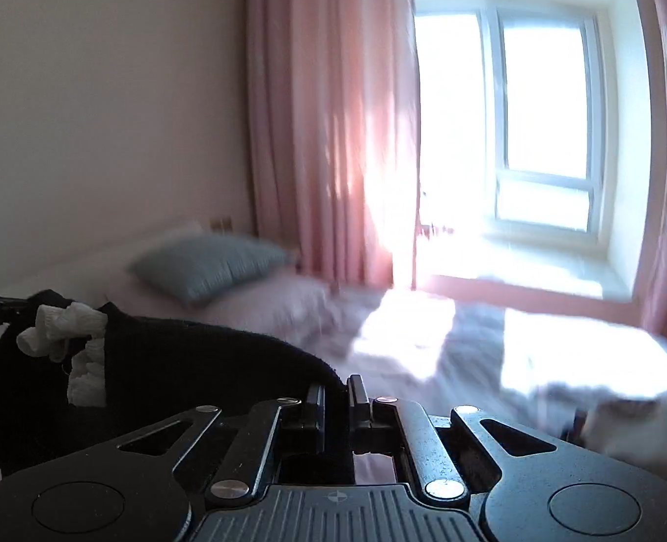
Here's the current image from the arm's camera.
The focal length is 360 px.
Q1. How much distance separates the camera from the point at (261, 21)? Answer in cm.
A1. 166.7 centimetres

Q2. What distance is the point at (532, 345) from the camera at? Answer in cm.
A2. 85.9 centimetres

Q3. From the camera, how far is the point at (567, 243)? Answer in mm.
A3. 1993 millimetres

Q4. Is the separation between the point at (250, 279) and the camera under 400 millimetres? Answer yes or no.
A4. no

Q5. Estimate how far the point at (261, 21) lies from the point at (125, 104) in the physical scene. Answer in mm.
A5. 887 millimetres

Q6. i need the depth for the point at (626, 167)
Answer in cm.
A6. 148.6 centimetres

